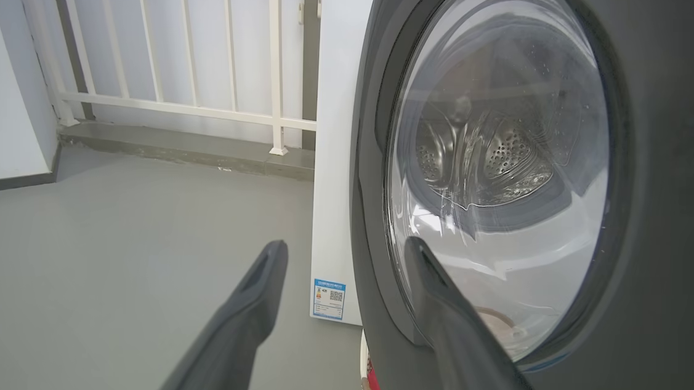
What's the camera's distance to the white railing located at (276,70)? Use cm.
approximately 116.8 cm
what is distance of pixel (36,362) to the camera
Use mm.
approximately 560 mm
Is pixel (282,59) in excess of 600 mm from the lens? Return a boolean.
true
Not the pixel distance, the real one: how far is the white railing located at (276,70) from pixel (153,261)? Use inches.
approximately 30.5 in
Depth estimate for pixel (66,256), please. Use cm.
approximately 82.0 cm
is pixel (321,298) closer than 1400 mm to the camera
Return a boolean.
true
